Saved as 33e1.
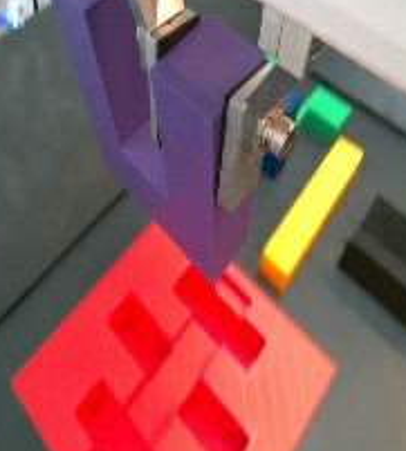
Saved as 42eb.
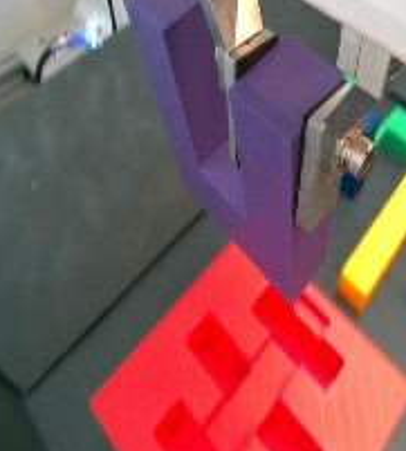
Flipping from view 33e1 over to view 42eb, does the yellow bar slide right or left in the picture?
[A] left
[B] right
[B]

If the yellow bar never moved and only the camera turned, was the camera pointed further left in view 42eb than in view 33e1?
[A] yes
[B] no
[A]

